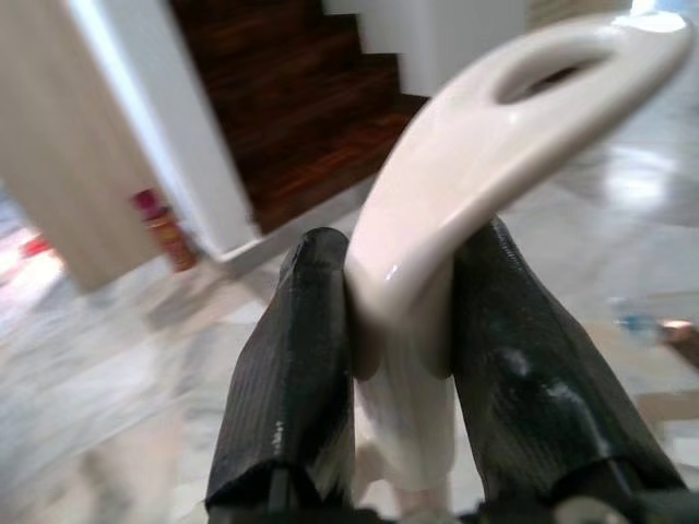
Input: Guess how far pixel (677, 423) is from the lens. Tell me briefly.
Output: Looks like 0.786 metres.
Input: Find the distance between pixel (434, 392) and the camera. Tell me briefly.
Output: 0.083 metres from the camera.
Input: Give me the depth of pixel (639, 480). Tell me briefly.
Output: Roughly 0.077 metres.
